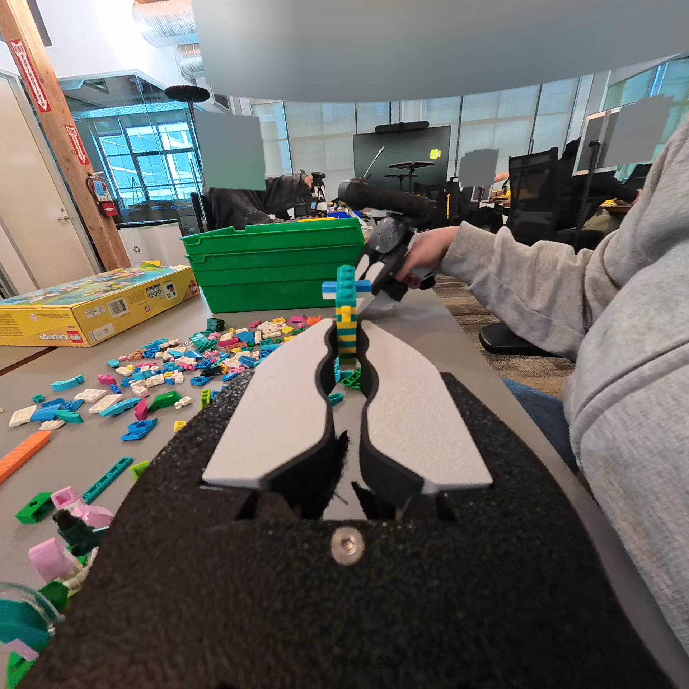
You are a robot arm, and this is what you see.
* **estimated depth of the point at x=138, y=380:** 31 cm
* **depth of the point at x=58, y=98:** 252 cm
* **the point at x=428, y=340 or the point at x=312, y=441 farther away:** The point at x=428, y=340
